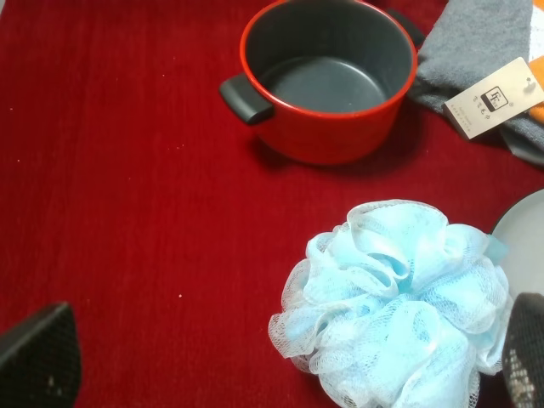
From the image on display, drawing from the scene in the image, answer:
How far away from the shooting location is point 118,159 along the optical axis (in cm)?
44.8

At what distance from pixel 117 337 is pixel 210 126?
0.665 ft

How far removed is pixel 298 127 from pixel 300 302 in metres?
0.154

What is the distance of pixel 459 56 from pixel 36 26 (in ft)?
1.366

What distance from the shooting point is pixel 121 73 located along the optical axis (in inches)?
19.76

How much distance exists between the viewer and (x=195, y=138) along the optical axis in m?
0.464

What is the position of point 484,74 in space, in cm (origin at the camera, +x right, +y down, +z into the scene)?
(18.4, -10.9, 45.0)

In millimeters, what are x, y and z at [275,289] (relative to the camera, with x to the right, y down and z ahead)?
(4, 67, 389)

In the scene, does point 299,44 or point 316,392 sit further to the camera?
point 299,44

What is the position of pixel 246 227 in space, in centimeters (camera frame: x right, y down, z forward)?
(-1.9, 2.1, 41.7)

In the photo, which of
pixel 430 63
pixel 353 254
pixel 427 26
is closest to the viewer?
pixel 353 254

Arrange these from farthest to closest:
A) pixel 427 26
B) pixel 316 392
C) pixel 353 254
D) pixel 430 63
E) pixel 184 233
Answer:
pixel 427 26, pixel 430 63, pixel 184 233, pixel 316 392, pixel 353 254

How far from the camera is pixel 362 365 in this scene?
28.7 cm

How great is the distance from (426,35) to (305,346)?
38.5cm

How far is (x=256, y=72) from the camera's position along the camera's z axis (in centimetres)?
48.2

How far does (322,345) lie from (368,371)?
0.029 m

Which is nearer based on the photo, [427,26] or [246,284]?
[246,284]

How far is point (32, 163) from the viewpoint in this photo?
441 mm

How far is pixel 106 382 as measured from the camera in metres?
0.348

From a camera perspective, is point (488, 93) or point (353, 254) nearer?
point (353, 254)

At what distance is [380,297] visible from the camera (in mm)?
289

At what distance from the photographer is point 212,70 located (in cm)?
50.9

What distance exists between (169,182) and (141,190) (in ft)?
0.079
